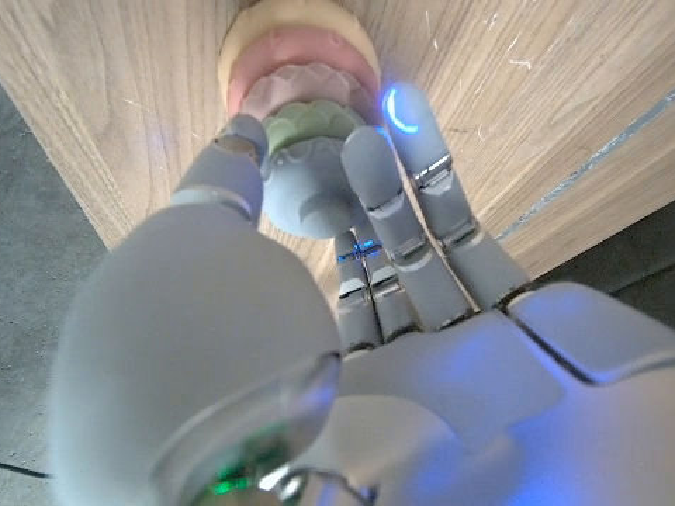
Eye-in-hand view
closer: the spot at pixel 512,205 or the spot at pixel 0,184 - The spot at pixel 512,205.
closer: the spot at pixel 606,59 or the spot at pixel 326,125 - The spot at pixel 326,125.
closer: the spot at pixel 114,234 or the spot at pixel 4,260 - The spot at pixel 114,234.
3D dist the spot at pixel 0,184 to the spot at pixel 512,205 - 129.2 cm.
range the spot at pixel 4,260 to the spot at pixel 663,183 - 139.1 cm.
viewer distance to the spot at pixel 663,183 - 37.4 cm.
